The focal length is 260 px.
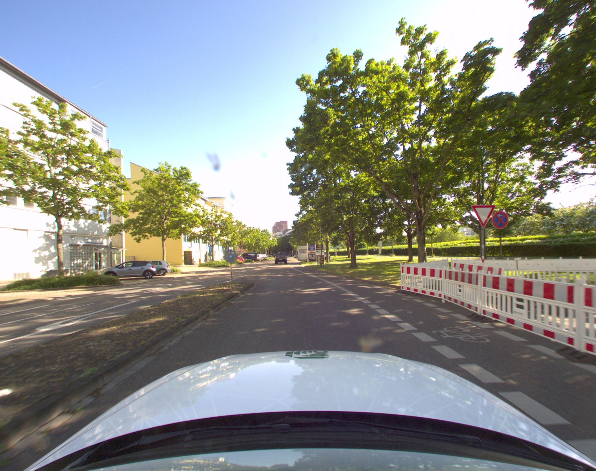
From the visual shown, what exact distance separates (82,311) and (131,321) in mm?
4509

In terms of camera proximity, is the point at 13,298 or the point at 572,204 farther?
the point at 572,204

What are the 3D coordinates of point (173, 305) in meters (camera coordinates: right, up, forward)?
(-3.50, -1.96, 7.41)

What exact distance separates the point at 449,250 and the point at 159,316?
41.4 meters

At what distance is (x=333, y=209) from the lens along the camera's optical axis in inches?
805

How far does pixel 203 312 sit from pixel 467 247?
3850 cm

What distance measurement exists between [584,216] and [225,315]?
2083 inches

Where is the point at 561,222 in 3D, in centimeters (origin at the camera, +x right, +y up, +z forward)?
(4006, 185, 3944)

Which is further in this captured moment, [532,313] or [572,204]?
[572,204]

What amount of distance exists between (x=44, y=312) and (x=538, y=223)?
6175 cm

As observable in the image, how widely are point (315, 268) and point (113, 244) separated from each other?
2385 cm

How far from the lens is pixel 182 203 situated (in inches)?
1053

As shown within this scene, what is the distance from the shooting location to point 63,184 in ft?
46.2

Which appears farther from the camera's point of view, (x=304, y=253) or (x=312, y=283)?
(x=304, y=253)

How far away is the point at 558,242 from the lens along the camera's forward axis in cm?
3017

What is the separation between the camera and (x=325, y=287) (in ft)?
38.4

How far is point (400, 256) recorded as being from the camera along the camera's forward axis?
43573 mm

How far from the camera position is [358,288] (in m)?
11.4

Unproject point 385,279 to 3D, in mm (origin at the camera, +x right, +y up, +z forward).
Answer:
(4604, -2281, 13584)

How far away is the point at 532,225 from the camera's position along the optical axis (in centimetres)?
4503

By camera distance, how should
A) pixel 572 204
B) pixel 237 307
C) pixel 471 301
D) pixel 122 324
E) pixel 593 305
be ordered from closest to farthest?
pixel 593 305 → pixel 122 324 → pixel 471 301 → pixel 237 307 → pixel 572 204

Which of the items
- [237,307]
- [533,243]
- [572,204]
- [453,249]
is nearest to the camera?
[237,307]

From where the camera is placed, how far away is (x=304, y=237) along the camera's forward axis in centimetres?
4683
